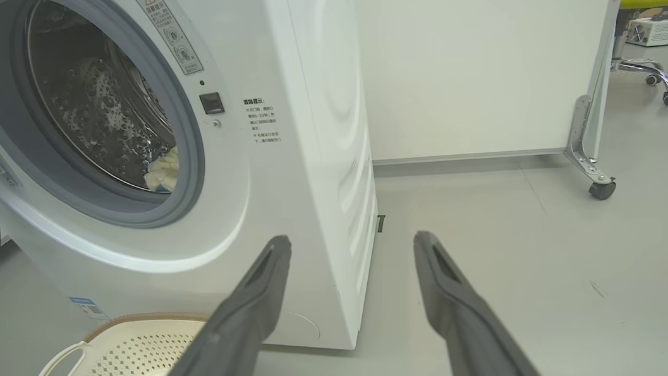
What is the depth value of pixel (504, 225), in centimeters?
That's 77.0 centimeters.

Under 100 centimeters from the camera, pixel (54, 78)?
Yes

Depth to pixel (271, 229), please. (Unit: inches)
It's about 16.0 inches away.

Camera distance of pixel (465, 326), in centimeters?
Roughly 7.2 centimeters from the viewpoint.

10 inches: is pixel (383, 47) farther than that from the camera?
Yes

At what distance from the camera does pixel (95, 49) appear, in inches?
That's 25.0 inches.

